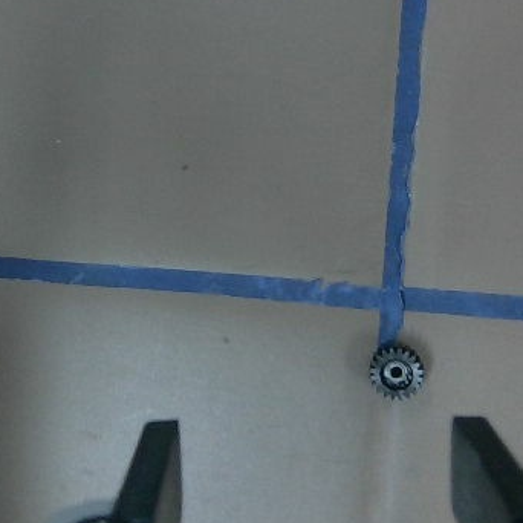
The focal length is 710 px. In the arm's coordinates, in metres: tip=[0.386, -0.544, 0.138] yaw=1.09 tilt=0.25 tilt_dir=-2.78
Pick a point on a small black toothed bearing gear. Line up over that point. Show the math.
Small black toothed bearing gear: at (396, 366)
Spot straight below the gripper: (355, 352)
Gap right in the picture ≈ 0.017 m
Gap up in the picture ≈ -0.005 m
Picture right, in the arm's axes = (cos(yaw), sin(yaw)) = (cos(1.09), sin(1.09)) = (0.462, 0.887)
Picture up, in the arm's axes = (-sin(yaw), cos(yaw)) = (-0.887, 0.462)
Move = gap right × picture right + gap up × picture up = 0.017 × (0.462, 0.887) + (-0.005) × (-0.887, 0.462) = (0.012, 0.013) m
Target = tip + move = (0.386, -0.544) + (0.012, 0.013) = (0.398, -0.531) m
Distance to move = √(0.012² + 0.013²) = 0.018 m
Lined up before moving (within 0.02 m)? 0.018 < 0.02, so yes
